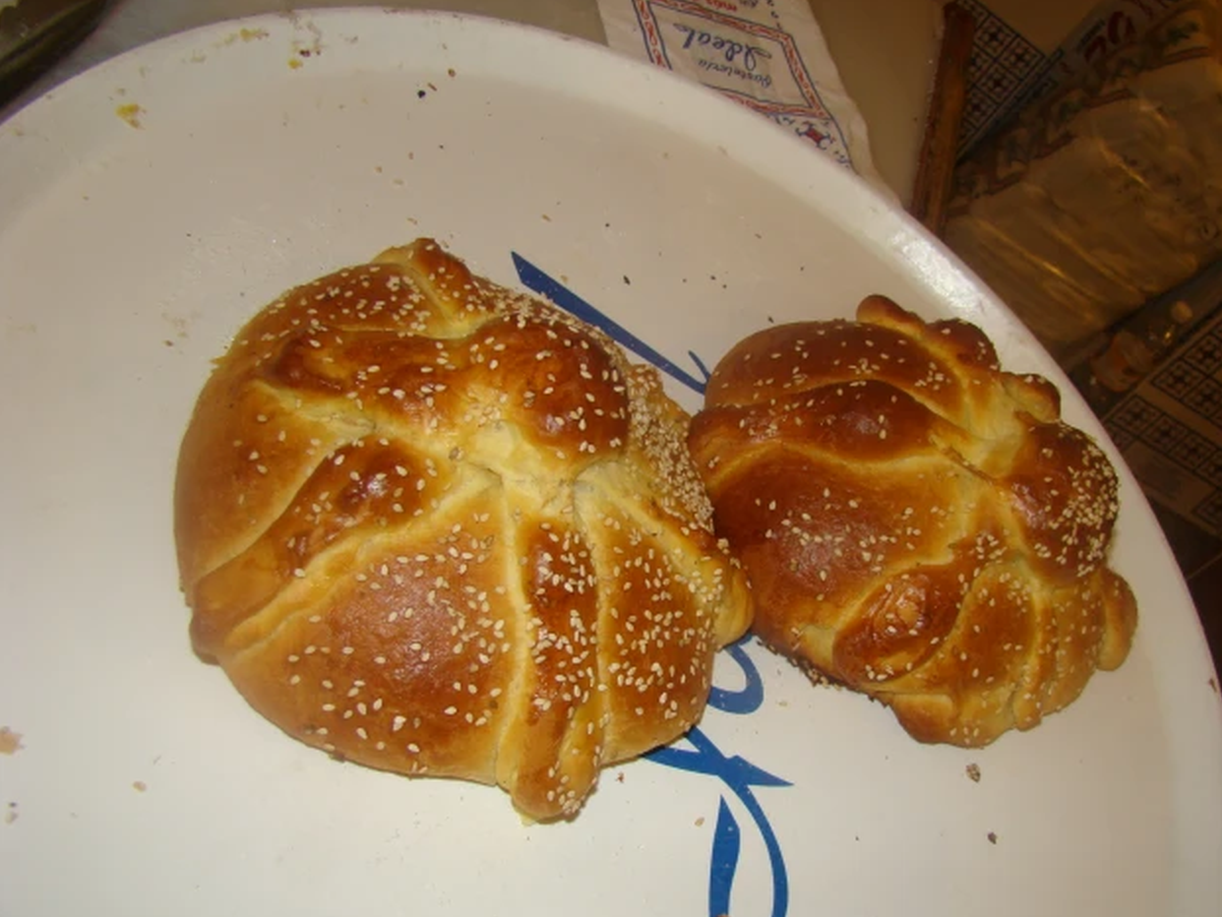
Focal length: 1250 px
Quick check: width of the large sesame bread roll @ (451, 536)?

approximately 13.0 cm

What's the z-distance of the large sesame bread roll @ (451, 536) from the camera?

approximately 26.8 cm

